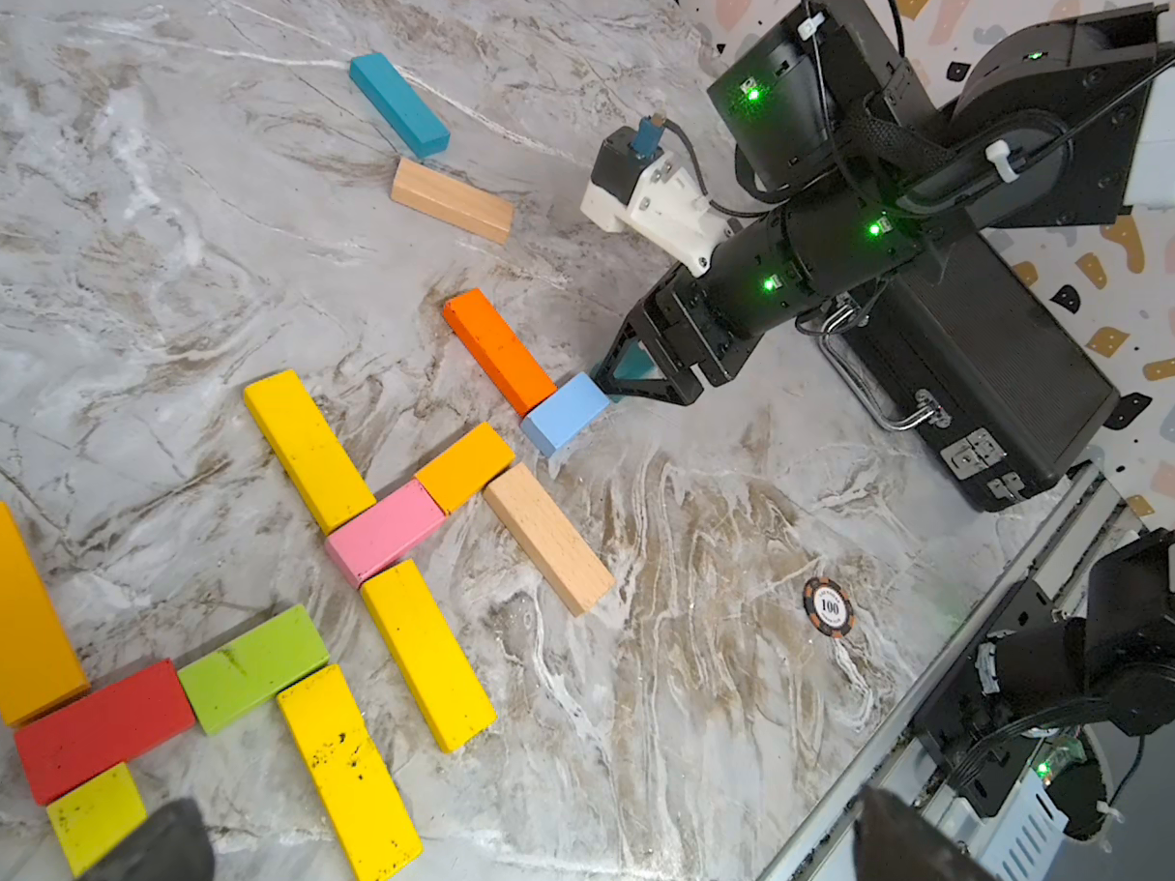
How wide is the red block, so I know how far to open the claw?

approximately 1.2 inches

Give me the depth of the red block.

approximately 10.6 inches

